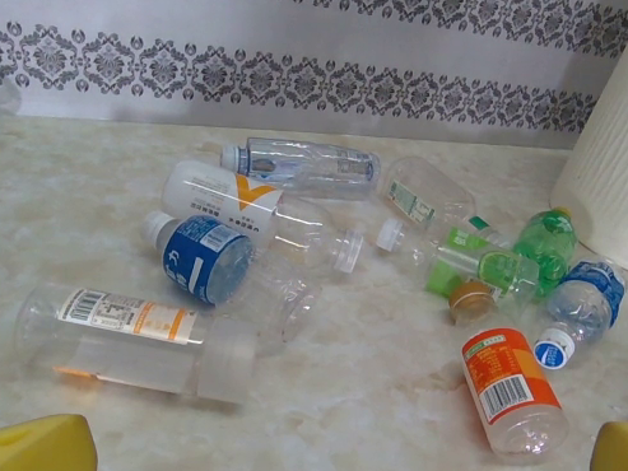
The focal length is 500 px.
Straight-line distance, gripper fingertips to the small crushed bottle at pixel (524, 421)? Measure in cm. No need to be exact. 30 centimeters
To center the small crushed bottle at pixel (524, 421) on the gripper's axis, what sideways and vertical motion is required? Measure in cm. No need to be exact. 13 centimeters right and 19 centimeters down
